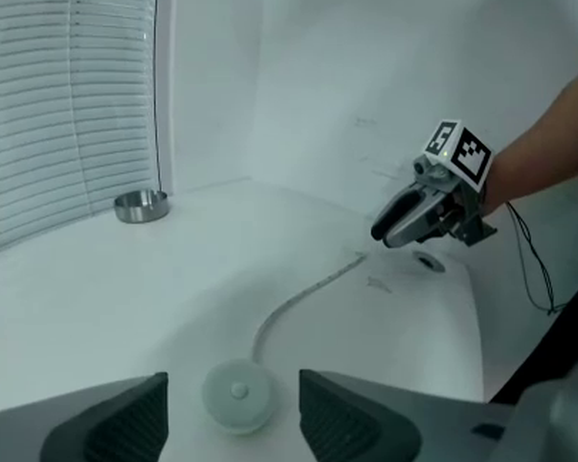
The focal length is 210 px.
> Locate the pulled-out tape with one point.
(287, 305)
